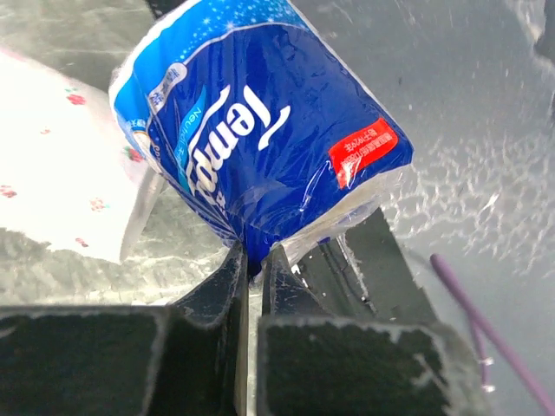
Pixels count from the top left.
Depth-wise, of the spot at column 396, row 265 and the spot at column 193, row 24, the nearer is the spot at column 193, row 24.
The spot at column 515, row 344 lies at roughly 407 mm from the camera.
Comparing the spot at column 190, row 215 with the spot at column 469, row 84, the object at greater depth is the spot at column 469, row 84.
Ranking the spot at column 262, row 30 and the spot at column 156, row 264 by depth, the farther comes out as the spot at column 156, row 264.
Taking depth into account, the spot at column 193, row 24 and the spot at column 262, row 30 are 26 mm apart.
